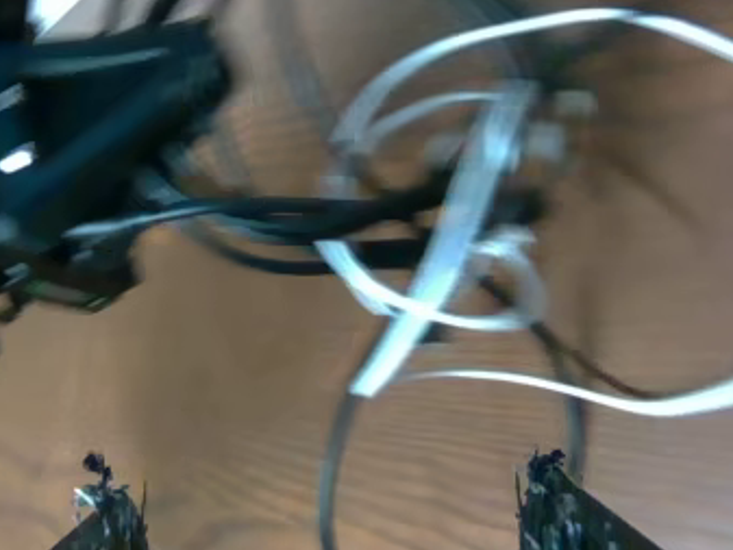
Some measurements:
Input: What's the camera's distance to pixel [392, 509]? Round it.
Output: About 13 in.
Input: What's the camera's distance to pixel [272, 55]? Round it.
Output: About 19 in.
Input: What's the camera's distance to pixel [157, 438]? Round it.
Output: About 19 in.
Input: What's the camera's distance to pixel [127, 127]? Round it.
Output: About 8 in.
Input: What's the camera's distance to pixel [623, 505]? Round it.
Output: About 10 in.
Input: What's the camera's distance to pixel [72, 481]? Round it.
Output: About 23 in.
